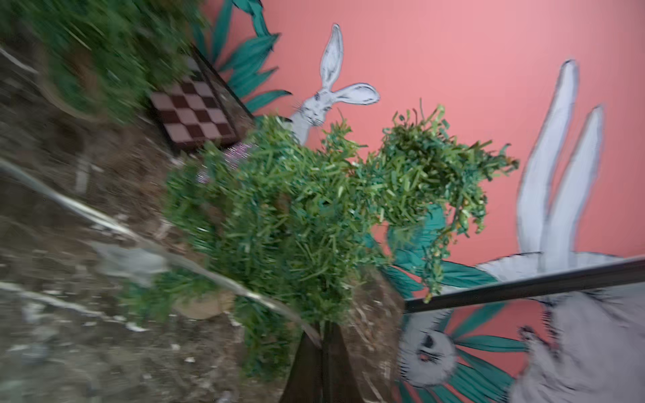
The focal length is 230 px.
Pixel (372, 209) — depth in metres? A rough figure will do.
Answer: 0.15
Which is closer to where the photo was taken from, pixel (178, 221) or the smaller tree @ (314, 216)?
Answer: smaller tree @ (314, 216)
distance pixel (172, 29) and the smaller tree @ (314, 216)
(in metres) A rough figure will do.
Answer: 0.31
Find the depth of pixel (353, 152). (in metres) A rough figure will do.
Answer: 0.17
